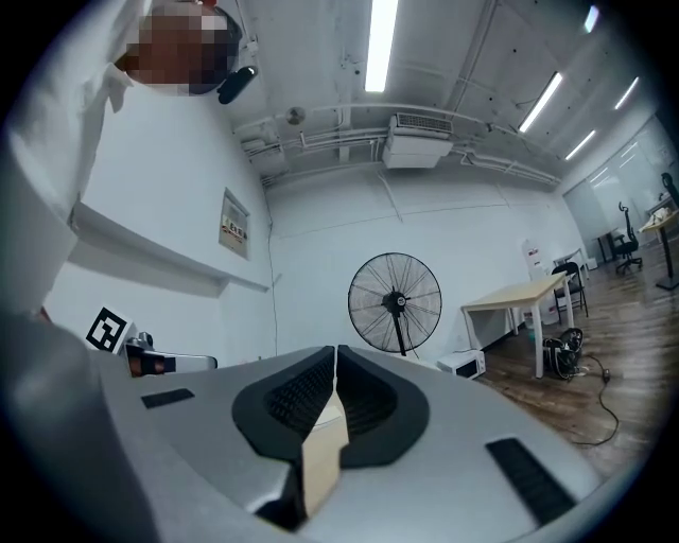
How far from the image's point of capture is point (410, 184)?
225.5 cm

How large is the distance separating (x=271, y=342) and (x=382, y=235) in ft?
6.02

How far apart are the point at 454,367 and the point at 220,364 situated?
2.05 meters

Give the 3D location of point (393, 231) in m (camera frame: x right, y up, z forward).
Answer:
(0.687, 0.500, 2.047)

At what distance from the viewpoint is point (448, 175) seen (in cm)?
233.8

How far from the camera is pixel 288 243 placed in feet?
6.58

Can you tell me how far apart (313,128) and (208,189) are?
1.53 meters

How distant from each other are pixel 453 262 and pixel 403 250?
0.74m

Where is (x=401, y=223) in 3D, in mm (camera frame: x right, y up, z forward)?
(824, 632, 2080)

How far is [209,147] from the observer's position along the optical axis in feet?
2.92

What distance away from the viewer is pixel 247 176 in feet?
5.25

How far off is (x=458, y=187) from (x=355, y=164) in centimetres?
185.1

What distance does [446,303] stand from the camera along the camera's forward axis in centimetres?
179.3

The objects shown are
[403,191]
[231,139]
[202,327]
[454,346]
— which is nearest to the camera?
[202,327]

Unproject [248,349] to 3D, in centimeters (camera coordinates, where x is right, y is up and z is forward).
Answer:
(-77.0, -66.8, 115.8)

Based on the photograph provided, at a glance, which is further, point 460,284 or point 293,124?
point 460,284

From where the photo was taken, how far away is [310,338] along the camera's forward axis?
1.72 meters

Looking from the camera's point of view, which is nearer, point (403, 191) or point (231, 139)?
point (231, 139)

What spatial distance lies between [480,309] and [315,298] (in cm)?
189.2

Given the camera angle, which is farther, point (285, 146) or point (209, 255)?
point (285, 146)

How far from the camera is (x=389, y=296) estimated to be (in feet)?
4.08

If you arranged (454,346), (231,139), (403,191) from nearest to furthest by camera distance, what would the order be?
1. (231,139)
2. (454,346)
3. (403,191)

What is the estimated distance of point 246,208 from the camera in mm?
1519
